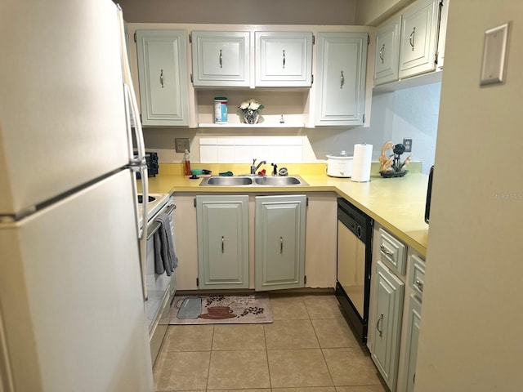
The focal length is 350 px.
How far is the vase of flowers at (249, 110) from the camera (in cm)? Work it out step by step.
Endpoints: (251, 99), (251, 124)
Physical span ≈ 21.6 cm
Span in the image = 124 - 99 = 25 px
Distance from the camera = focal length * physical span / span in the image = 350 * 21.6 / 25 = 302.4 cm
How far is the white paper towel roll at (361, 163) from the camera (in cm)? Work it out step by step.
Endpoints: (363, 143), (360, 182)
Physical span ≈ 30.6 cm
Span in the image = sqrt((363 - 360)^2 + (182 - 143)^2) = 39 px
Distance from the camera = focal length * physical span / span in the image = 350 * 30.6 / 39 = 274.6 cm
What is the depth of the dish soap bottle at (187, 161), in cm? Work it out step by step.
Endpoints: (185, 149), (187, 176)
Physical span ≈ 23.7 cm
Span in the image = sqrt((187 - 185)^2 + (176 - 149)^2) = 27 px
Distance from the camera = focal length * physical span / span in the image = 350 * 23.7 / 27 = 307.2 cm
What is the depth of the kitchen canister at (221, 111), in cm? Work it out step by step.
Endpoints: (220, 96), (220, 123)
Physical span ≈ 22.8 cm
Span in the image = 123 - 96 = 27 px
Distance from the camera = focal length * physical span / span in the image = 350 * 22.8 / 27 = 295.6 cm
